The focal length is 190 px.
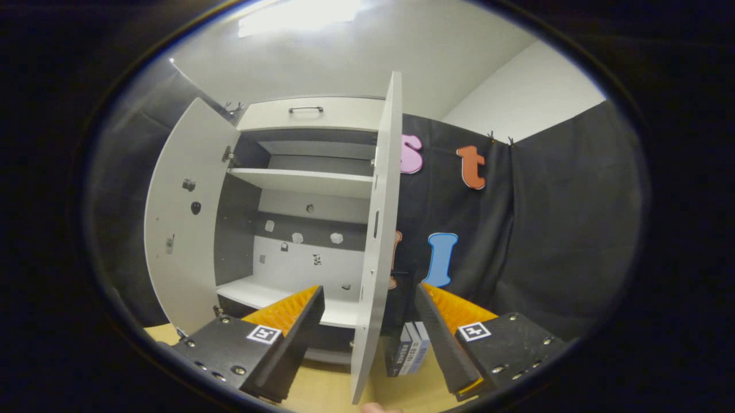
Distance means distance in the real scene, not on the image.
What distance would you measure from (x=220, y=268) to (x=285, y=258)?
29.6 centimetres

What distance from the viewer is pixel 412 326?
71.6 centimetres

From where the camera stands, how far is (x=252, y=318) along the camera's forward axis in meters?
0.08

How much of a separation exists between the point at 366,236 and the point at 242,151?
2.018 ft

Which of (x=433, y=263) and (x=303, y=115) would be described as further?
(x=433, y=263)

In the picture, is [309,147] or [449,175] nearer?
[309,147]

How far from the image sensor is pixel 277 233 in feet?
2.34

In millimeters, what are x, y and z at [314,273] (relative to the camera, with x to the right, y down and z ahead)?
(-228, 304, 717)

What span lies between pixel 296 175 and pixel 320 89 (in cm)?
155.6

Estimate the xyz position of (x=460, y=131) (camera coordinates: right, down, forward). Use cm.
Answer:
(52.6, -51.4, 86.7)

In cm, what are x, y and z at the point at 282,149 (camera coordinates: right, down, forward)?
(-34.7, -28.0, 65.1)

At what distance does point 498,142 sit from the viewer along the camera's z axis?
0.83m

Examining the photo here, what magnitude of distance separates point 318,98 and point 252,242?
2.326 feet

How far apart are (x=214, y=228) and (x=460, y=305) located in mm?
662

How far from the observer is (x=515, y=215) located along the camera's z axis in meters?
0.74

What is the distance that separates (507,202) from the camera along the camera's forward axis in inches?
30.03

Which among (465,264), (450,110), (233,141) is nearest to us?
(233,141)

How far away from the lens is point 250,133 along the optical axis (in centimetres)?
49.1

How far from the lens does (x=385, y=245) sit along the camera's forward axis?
194 millimetres

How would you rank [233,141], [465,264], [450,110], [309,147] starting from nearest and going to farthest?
[233,141], [309,147], [465,264], [450,110]

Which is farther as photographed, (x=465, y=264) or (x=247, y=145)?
(x=465, y=264)

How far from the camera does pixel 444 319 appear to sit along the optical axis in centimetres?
8.6

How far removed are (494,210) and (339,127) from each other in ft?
2.73
